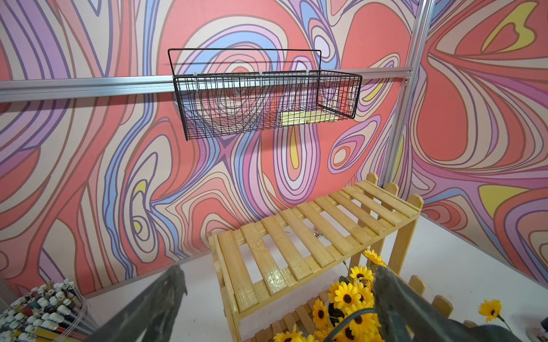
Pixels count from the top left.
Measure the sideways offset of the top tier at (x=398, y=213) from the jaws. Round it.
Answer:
It comes to 7 in to the right.
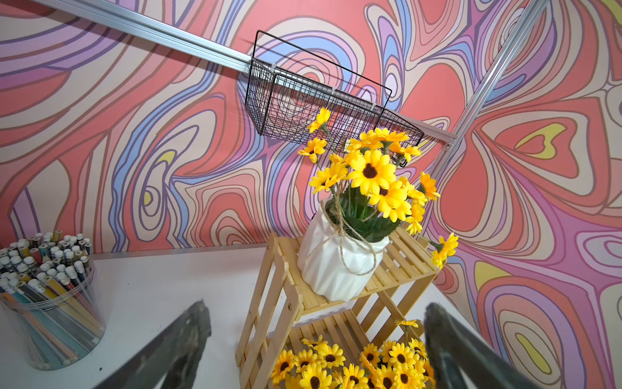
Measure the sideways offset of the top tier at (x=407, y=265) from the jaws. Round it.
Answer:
It comes to 6 in to the right.
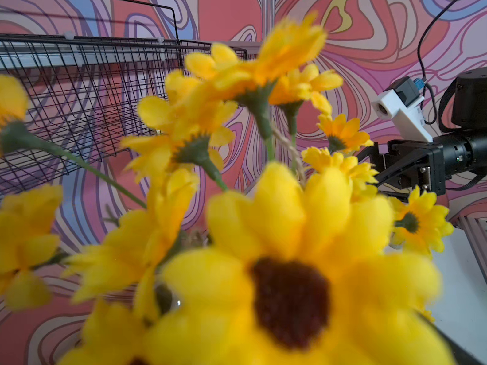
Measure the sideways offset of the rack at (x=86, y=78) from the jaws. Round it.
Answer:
It comes to 11 in to the left.
